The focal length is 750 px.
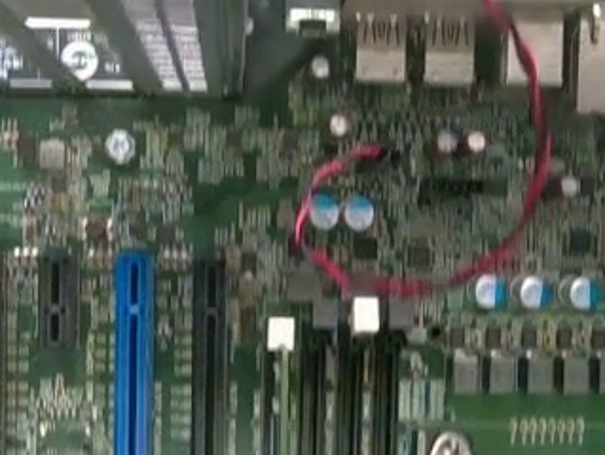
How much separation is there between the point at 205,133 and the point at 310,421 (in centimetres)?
8.5

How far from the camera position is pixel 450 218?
21.1cm

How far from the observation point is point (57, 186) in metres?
0.202

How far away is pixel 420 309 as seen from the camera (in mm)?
210

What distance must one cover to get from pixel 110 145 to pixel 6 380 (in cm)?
7.1

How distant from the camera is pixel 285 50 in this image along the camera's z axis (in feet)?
0.660

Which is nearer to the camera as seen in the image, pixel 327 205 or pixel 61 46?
pixel 61 46

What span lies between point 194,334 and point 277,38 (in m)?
0.082

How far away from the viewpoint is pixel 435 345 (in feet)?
0.689

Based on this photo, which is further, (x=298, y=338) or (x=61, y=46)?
(x=298, y=338)

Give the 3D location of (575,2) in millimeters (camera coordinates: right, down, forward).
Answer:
(64, -53, 181)

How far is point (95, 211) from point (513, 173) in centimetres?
11.7

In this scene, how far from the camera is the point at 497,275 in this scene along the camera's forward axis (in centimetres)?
21.1

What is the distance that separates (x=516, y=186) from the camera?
0.214 meters

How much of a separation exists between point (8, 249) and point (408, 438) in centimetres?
12.2

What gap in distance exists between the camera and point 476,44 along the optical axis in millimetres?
199

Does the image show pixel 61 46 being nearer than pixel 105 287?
Yes

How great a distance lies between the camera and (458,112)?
211 mm

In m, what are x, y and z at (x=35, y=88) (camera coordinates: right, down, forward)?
(-0.070, -0.037, 0.194)

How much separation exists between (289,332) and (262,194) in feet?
0.135

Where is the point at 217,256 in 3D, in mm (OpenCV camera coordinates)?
(-24, 8, 205)
